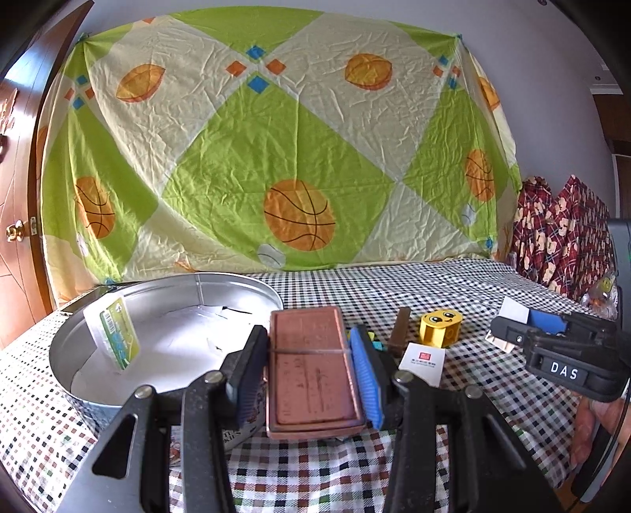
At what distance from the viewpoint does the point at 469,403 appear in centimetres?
5.6

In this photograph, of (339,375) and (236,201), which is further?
(236,201)

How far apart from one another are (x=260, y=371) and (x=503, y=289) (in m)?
0.523

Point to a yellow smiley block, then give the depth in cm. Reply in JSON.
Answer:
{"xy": [440, 328], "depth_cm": 23.8}

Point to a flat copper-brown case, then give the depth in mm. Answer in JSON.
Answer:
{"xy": [312, 367], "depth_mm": 105}

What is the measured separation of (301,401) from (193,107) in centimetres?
56.1

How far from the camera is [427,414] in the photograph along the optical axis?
0.054 metres

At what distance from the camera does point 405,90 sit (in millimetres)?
455

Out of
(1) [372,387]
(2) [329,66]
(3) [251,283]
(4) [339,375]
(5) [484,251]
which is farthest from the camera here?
(5) [484,251]

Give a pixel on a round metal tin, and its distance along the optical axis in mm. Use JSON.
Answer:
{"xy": [166, 284], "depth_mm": 322}

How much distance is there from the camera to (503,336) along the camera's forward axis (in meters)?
0.146

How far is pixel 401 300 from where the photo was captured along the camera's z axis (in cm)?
38.5

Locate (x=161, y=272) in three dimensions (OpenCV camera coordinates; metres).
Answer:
(-0.347, 0.005, 0.497)

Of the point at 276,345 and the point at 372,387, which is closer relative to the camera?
the point at 372,387

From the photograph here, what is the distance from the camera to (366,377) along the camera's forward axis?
0.084 m

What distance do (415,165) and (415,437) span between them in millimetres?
603

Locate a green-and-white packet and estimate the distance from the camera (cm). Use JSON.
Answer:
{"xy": [114, 336], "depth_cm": 18.1}

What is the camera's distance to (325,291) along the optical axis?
438 mm

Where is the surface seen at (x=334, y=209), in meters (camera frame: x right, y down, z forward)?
(0.056, -0.132, 0.514)

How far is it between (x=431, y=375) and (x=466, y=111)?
746 mm

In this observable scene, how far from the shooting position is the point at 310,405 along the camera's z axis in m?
0.089
